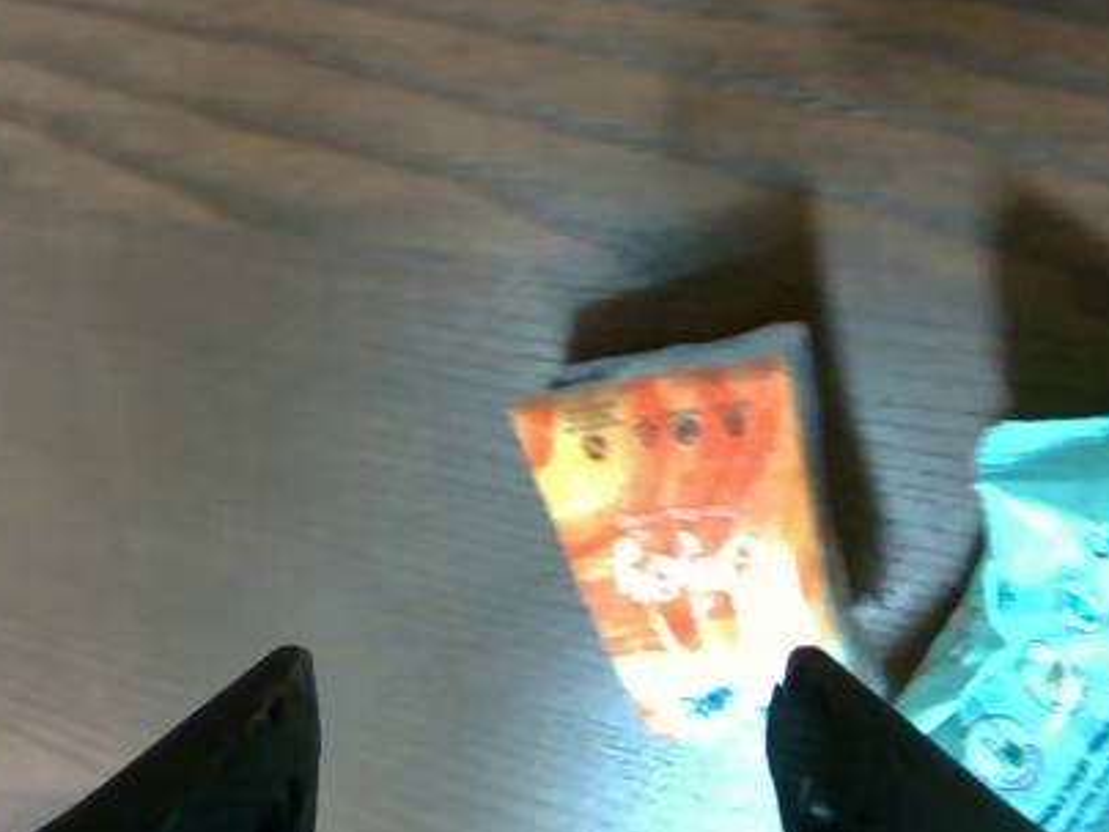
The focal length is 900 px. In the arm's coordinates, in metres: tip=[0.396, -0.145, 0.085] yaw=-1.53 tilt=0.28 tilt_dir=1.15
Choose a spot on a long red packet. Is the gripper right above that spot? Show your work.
Long red packet: pixel (665, 437)
Spot straight below the gripper: (626, 468)
Gap right in the image ≈ 0.006 m
Gap up in the image ≈ 0.006 m
Image right, in the arm's axes = (cos(yaw), sin(yaw)) = (cos(-1.53), sin(-1.53)) = (0.041, -0.999)
Image up, in the arm's axes = (-sin(yaw), cos(yaw)) = (0.999, 0.041)
Move = gap right × image right + gap up × image up = 0.006 × (0.041, -0.999) + 0.006 × (0.999, 0.041) = (0.006, -0.006) m
Goal = tip + move = (0.396, -0.145) + (0.006, -0.006) = (0.402, -0.151) m
Length of the move = √(0.006² + (-0.006)²) = 0.008 m
Lined up (within 0.02 m)? 0.008 < 0.02, so yes
